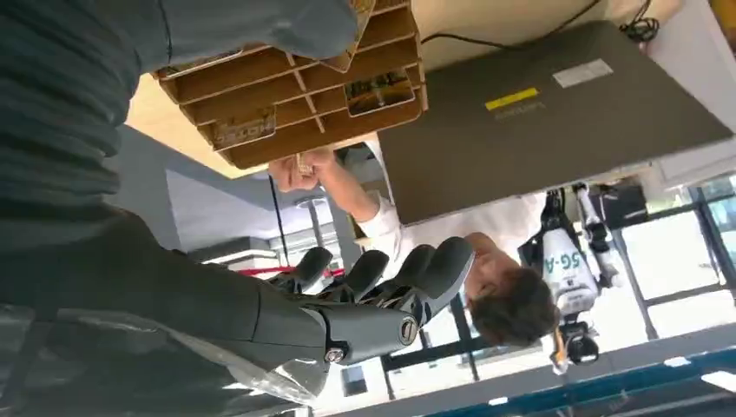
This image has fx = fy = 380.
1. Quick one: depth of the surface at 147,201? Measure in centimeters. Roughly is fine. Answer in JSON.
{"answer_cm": 123}
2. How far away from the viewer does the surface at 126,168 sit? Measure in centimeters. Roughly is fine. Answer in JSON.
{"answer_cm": 120}
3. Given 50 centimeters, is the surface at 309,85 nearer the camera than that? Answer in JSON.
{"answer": true}
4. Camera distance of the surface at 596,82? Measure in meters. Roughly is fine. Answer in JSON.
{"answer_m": 0.46}
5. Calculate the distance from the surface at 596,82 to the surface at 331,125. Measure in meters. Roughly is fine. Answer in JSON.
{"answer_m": 0.34}
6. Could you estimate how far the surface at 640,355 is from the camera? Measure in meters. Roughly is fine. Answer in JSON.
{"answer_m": 3.46}
